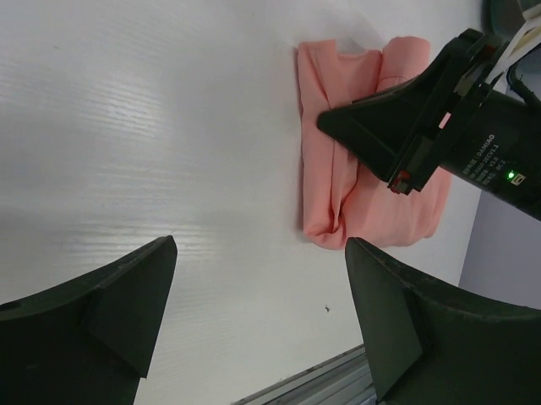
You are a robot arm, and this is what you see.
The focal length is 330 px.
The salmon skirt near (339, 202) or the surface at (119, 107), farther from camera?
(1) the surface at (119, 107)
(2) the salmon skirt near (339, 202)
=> 2
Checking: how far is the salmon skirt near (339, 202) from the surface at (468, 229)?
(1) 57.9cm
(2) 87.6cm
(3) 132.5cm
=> 1
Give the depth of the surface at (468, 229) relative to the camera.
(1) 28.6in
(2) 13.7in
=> 1
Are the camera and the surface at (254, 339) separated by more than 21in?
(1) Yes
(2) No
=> 2
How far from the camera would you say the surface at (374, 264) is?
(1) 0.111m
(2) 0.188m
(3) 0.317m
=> 1
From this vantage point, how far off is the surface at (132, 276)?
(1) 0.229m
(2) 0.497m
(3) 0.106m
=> 3
